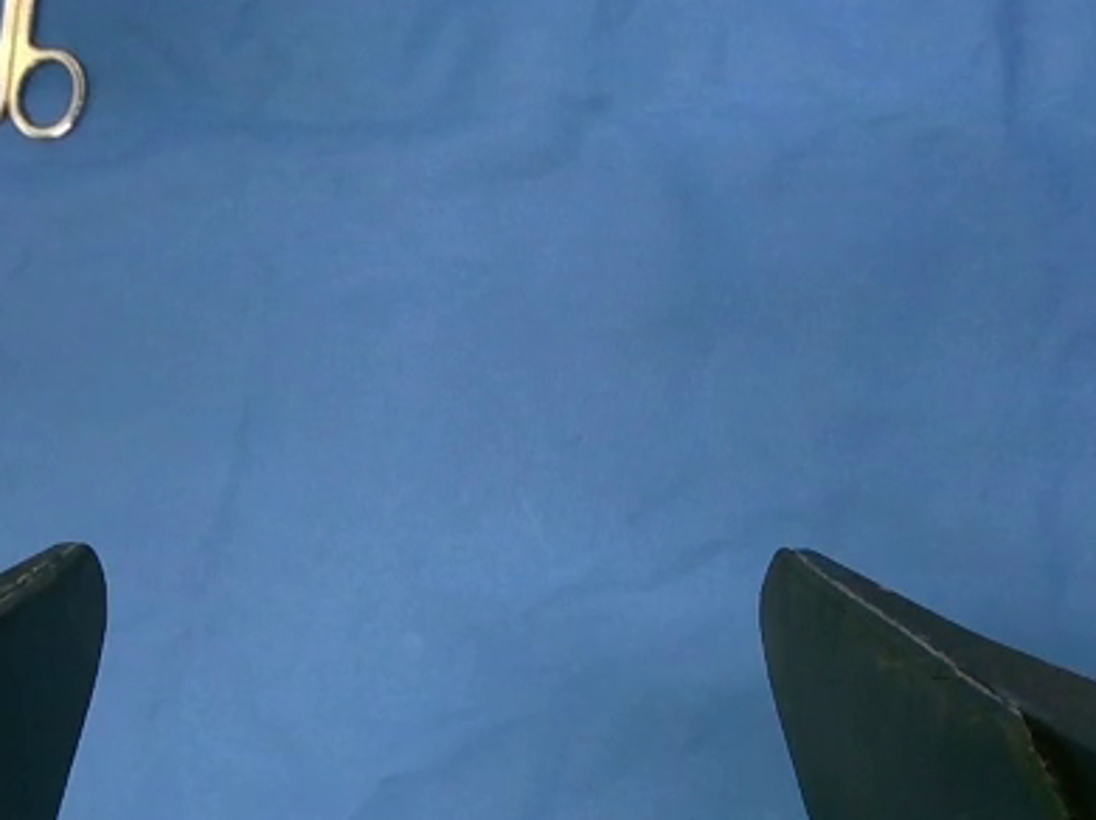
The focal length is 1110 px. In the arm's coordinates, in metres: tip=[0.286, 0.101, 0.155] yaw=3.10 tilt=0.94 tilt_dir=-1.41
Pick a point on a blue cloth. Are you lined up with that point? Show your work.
Blue cloth: pixel (622, 172)
Spot straight below the gripper: (572, 512)
Offset right in the picture ≈ 0.013 m
Offset up in the picture ≈ 0.092 m
Picture right, in the arm's axes = (cos(yaw), sin(yaw)) = (cos(3.10), sin(3.10)) = (-0.999, 0.042)
Picture up, in the arm's axes = (-sin(yaw), cos(yaw)) = (-0.042, -0.999)
Move = offset right · picture right + offset up · picture up = 0.013 · (-0.999, 0.042) + 0.092 · (-0.042, -0.999) = (-0.017, -0.091) m
Goal = tip + move = (0.286, 0.101) + (-0.017, -0.091) = (0.269, 0.010) m
Distance to move = √((-0.017)² + (-0.091)²) = 0.093 m
Lined up (within 0.02 m)? 0.093 ≥ 0.02, so no
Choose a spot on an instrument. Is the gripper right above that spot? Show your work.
Instrument: pixel (9, 54)
Spot straight below the gripper: (572, 512)
Offset right in the picture ≈ -0.177 m
Offset up in the picture ≈ 0.141 m
Picture right, in the arm's axes = (cos(yaw), sin(yaw)) = (cos(3.10), sin(3.10)) = (-0.999, 0.042)
Picture up, in the arm's axes = (-sin(yaw), cos(yaw)) = (-0.042, -0.999)
Move = offset right · picture right + offset up · picture up = -0.177 · (-0.999, 0.042) + 0.141 · (-0.042, -0.999) = (0.171, -0.148) m
Goal = tip + move = (0.286, 0.101) + (0.171, -0.148) = (0.457, -0.047) m
Distance to move = √(0.171² + (-0.148)²) = 0.226 m
Lined up (within 0.02 m)? 0.226 ≥ 0.02, so no
